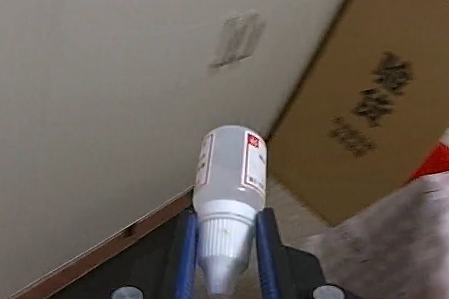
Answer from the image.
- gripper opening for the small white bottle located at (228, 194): 1.9 centimeters
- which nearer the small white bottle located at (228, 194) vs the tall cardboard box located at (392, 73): the small white bottle
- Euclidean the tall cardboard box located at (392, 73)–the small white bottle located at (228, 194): 102.2 centimeters
